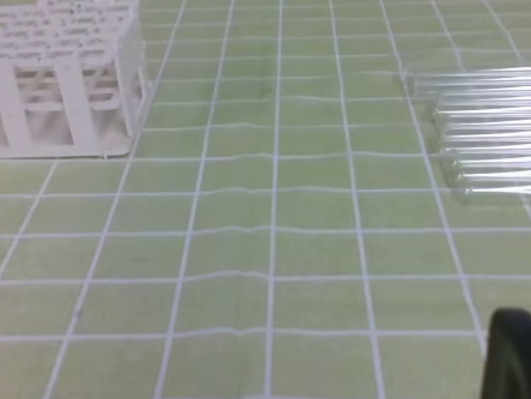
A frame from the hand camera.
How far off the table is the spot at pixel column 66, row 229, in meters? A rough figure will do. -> Its height is 0.00 m.
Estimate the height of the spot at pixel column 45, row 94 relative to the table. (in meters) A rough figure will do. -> It's 0.04 m up.
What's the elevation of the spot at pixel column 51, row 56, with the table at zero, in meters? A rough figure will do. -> It's 0.06 m up.
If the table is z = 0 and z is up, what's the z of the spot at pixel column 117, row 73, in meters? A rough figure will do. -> Its height is 0.05 m.
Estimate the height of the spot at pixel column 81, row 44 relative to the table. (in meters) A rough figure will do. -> Its height is 0.07 m.
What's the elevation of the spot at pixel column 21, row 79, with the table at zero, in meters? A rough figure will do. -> It's 0.05 m up.
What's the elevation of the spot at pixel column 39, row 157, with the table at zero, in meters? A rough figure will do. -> Its height is 0.00 m.
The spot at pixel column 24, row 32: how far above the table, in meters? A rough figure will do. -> Its height is 0.06 m.
